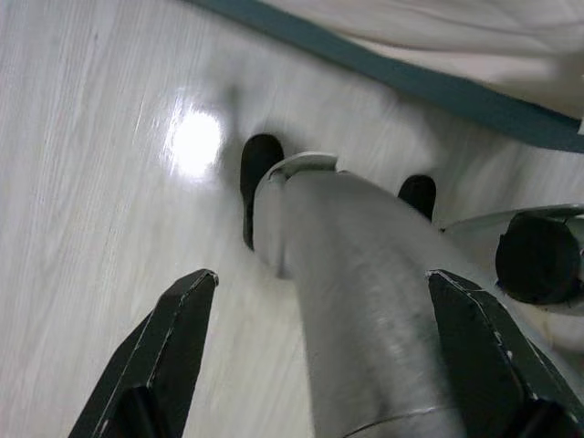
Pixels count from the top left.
the spot at pixel 517,234 depth estimate = 34 centimetres
the spot at pixel 411,297 depth estimate = 12 centimetres
foreground pick, the spot at pixel 130,304 vs the spot at pixel 490,238 = The spot at pixel 490,238
the spot at pixel 130,304 ↔ the spot at pixel 55,192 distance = 21 centimetres
the spot at pixel 95,18 vs the spot at pixel 551,232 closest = The spot at pixel 551,232
camera depth of the spot at pixel 55,192 = 56 centimetres
the spot at pixel 517,234 → the spot at pixel 490,238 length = 5 centimetres
